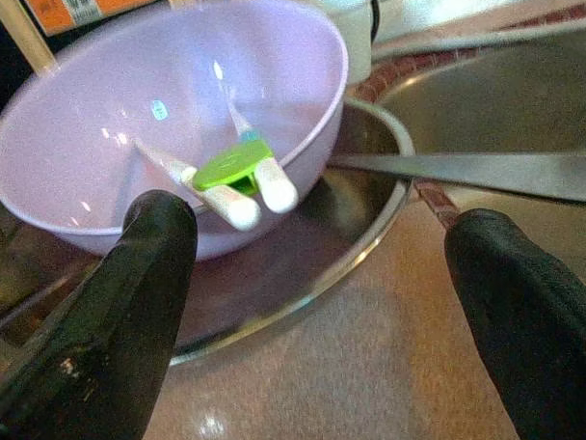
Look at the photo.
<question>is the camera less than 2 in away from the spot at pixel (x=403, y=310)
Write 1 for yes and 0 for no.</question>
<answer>0</answer>
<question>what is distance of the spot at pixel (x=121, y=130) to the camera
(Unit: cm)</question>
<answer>19 cm.</answer>
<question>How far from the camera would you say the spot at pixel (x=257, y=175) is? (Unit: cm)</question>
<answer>11 cm.</answer>
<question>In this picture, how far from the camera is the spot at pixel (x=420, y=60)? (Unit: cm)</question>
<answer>33 cm.</answer>
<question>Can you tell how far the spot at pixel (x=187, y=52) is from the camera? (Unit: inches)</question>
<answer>8 in.</answer>
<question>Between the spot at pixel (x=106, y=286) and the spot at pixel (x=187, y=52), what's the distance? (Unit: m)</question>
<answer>0.17 m.</answer>
